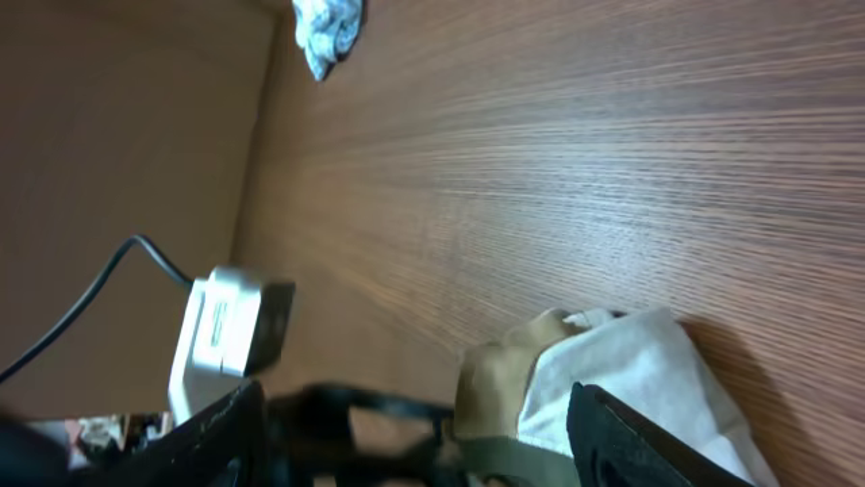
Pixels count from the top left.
The gripper's remaining advance to be level with the white cloth located at (x=635, y=356) is 5.3 cm.
The off-center distance of the white cloth located at (x=635, y=356) from the gripper centerline is 7.4 cm to the right.
